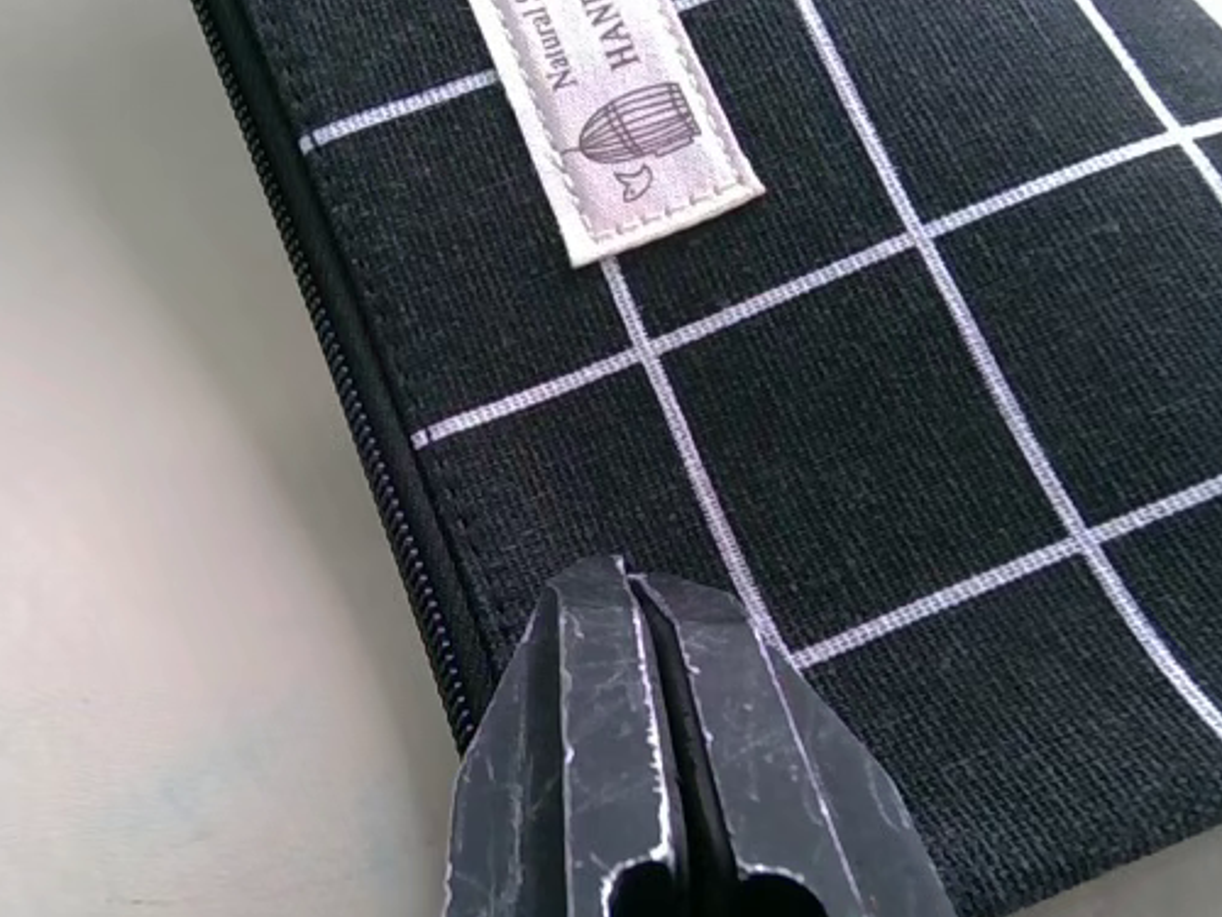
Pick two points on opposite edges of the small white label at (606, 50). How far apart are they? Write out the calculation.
Real size: about 2.4 cm
Opposite edges: (507, 91), (677, 22)
Size in the image = sqrt((677 - 507)^2 + (91 - 22)^2) = 183 px
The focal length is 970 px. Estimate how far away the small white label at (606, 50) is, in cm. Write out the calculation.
Distance = focal length * real size / size in the image = 970 * 2.4 / 183 = 12.7 cm
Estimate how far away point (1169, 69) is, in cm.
12.6
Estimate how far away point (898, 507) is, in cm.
10.9
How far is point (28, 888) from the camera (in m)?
0.116
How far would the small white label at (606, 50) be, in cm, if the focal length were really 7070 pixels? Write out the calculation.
Distance = focal length * real size / size in the image = 7070 * 2.4 / 183 = 92.7 cm
